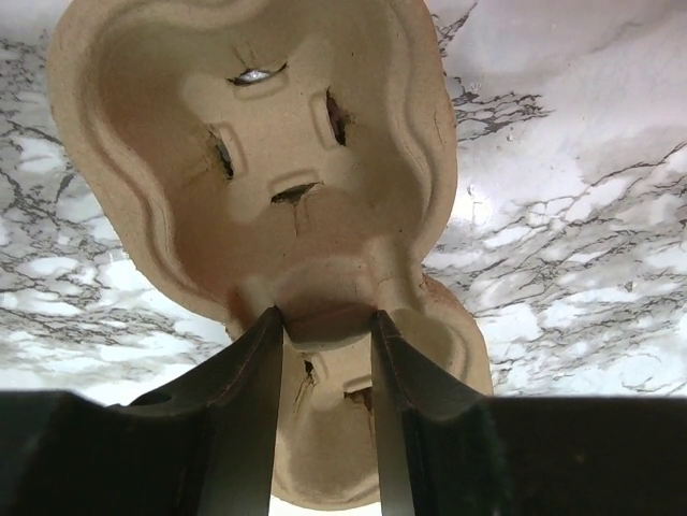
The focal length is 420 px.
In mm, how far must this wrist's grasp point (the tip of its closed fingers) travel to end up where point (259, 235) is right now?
38

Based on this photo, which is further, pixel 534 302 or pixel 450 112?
pixel 534 302

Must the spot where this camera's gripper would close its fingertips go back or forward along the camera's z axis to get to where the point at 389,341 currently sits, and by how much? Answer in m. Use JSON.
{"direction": "back", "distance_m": 0.037}

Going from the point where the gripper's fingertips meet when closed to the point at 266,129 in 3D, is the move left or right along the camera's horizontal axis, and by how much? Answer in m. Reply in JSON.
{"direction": "left", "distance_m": 0.023}

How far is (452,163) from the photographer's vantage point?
128mm

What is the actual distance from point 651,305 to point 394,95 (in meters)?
0.221

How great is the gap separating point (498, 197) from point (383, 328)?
117 mm

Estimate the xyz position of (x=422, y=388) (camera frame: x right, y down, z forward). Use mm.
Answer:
(14, 24, 79)

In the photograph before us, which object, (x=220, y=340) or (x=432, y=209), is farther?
(x=220, y=340)

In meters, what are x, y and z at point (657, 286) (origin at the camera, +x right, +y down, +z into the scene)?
(0.180, 0.014, 0.241)

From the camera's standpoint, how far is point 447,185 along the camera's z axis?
0.427 feet

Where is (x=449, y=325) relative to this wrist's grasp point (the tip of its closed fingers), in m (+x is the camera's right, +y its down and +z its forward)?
(0.043, 0.003, 0.000)

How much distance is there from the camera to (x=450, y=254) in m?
0.216

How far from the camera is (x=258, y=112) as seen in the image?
151mm

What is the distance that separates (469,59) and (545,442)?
0.179 m

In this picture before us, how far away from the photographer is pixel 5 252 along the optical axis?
189 millimetres

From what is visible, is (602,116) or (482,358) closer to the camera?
(482,358)

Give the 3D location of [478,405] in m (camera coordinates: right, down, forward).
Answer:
(0.011, 0.012, 0.035)

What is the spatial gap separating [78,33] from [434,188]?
103 mm

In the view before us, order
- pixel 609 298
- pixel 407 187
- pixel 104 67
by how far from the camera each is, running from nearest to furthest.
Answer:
pixel 104 67
pixel 407 187
pixel 609 298

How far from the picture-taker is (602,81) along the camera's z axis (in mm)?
186

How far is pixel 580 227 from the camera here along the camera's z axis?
21.8cm

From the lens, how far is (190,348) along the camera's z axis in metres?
0.222

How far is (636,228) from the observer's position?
0.729 ft

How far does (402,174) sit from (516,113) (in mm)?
87

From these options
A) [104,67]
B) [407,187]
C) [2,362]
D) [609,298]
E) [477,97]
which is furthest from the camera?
[609,298]
